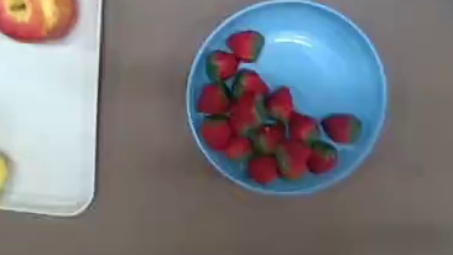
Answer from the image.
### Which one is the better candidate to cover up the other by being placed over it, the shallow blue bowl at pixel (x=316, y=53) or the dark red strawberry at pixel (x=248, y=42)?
The shallow blue bowl.

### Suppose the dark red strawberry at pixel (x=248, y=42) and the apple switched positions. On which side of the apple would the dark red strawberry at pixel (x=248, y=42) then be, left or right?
Left.

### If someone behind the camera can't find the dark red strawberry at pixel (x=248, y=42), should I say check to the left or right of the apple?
Right.

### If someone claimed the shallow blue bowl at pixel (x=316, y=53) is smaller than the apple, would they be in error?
Yes.

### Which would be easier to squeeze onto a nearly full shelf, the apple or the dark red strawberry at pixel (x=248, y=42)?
The dark red strawberry.

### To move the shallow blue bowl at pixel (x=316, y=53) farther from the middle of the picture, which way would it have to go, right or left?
Right.

